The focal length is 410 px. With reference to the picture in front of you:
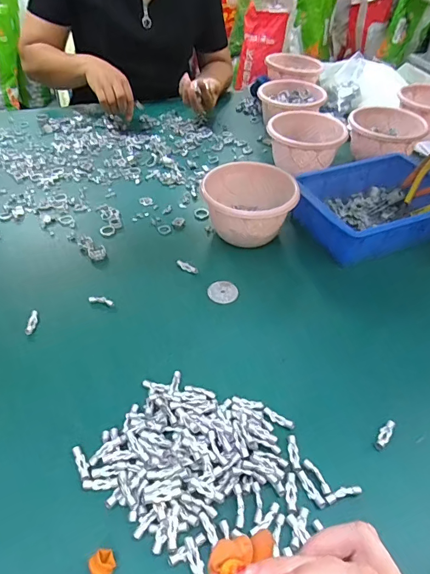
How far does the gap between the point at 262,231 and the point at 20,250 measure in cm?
38.0

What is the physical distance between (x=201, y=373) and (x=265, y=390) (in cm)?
7.8

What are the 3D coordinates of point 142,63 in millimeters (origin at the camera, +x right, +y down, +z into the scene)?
(-183, -560, 1021)

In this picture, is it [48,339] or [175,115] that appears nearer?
[48,339]

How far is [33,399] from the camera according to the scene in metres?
0.458

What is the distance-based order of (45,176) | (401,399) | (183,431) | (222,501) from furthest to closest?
1. (45,176)
2. (401,399)
3. (183,431)
4. (222,501)

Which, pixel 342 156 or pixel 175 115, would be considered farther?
pixel 175 115

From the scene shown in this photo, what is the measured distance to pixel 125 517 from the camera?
36.9 centimetres

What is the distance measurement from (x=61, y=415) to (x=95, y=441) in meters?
0.053

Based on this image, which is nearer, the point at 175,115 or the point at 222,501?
the point at 222,501

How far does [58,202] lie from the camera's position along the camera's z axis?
2.401 ft

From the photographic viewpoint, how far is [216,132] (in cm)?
95.0

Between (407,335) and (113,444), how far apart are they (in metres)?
0.394

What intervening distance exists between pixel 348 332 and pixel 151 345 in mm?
265

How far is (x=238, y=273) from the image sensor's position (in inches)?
24.45

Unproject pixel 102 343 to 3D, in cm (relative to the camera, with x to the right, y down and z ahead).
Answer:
(-14.3, 7.2, 51.6)

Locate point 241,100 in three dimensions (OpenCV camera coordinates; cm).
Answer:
(7.0, -50.2, 109.3)

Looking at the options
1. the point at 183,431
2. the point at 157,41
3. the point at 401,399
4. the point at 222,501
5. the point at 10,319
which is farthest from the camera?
the point at 157,41

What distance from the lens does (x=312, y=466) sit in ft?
1.320

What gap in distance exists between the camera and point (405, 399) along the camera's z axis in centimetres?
47.5

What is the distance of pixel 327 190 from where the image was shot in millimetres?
725

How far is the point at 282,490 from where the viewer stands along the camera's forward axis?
0.388m

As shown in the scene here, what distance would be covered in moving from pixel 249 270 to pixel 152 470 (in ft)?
1.092
